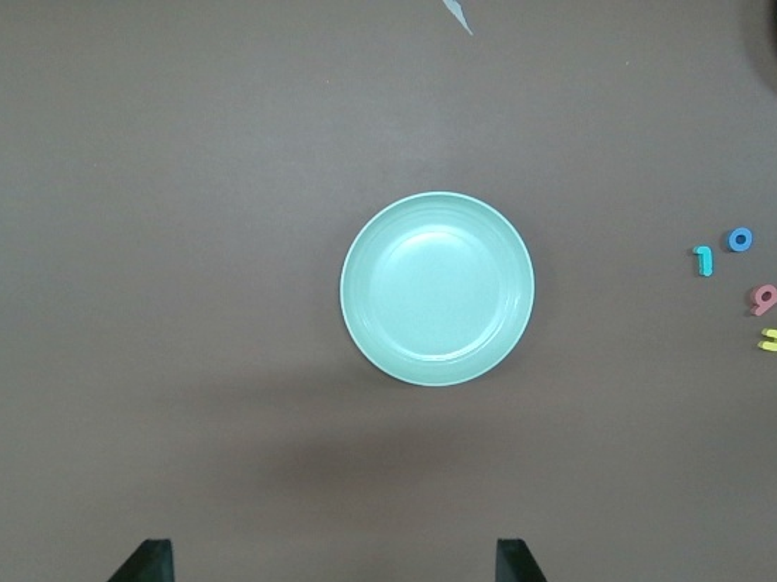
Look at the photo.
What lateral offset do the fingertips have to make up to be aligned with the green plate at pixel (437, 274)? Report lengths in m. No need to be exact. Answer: 0.08 metres to the right
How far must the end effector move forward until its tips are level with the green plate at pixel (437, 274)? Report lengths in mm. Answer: 417 millimetres
